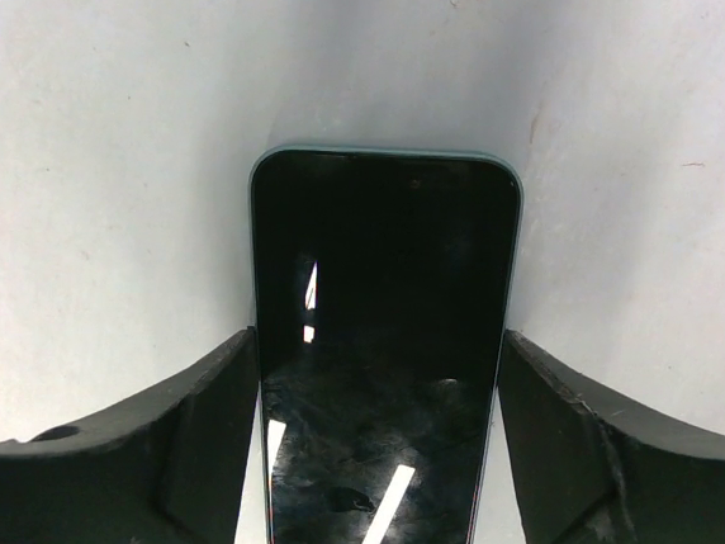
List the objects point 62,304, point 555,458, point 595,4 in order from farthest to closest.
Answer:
point 62,304, point 595,4, point 555,458

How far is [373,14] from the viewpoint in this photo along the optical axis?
0.409 feet

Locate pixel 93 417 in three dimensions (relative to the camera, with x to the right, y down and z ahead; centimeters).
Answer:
(-4.7, 2.5, 8.7)

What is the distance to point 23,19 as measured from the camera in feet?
0.43

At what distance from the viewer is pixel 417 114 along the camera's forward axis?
0.13 m

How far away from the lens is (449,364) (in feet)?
0.48

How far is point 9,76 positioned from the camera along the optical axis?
0.442 ft

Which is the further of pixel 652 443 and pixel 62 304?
pixel 62 304

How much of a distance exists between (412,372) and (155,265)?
0.08 metres

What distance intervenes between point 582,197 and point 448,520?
113mm

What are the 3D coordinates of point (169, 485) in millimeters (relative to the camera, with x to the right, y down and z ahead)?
(-32, 36, 83)

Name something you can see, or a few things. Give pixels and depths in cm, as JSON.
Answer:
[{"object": "phone", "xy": [385, 270], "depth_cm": 13.7}]

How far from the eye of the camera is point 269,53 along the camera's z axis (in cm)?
12.9

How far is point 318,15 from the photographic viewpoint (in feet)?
0.41

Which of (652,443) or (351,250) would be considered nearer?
(652,443)

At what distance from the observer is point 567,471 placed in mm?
91

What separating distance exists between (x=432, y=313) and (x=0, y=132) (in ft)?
0.42

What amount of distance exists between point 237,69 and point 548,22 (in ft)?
0.26
